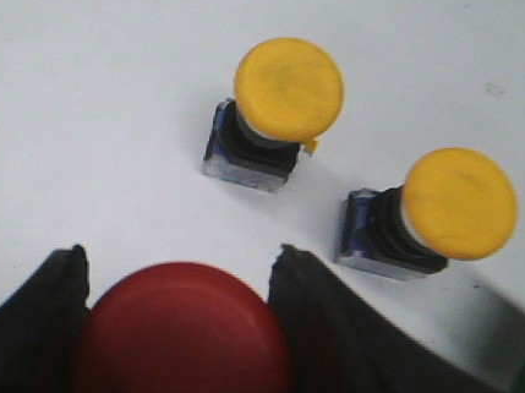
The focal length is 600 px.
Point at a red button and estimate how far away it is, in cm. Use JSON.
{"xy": [184, 381], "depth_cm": 9.8}
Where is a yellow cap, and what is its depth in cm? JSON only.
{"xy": [458, 195], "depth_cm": 19.9}
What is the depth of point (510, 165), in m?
0.288
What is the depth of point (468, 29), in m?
0.310
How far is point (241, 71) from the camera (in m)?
0.207
